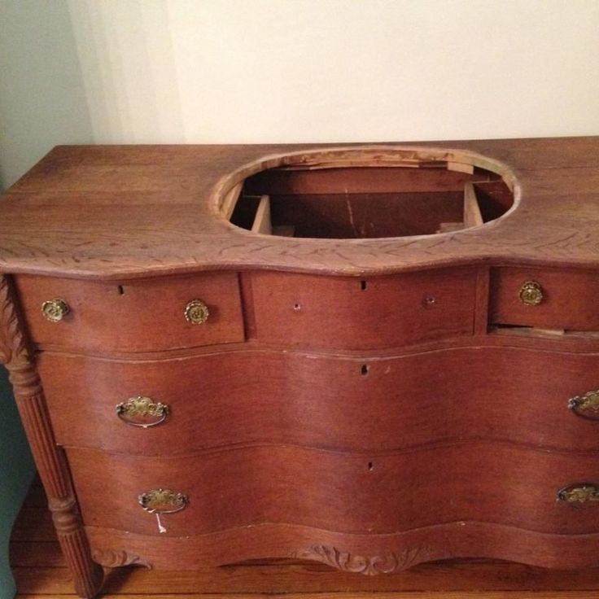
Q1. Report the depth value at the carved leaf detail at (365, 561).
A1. Its depth is about 1.9 metres.

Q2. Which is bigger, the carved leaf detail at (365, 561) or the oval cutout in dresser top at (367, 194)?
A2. The oval cutout in dresser top.

